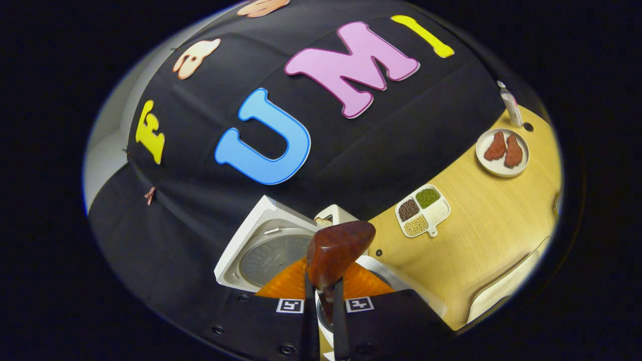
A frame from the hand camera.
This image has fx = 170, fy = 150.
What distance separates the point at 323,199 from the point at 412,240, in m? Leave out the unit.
0.340
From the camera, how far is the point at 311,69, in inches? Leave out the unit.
13.8
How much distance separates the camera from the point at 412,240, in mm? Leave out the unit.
382
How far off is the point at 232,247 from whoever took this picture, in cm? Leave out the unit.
19.9
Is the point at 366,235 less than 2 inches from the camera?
No.
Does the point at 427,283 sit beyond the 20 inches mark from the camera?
No.
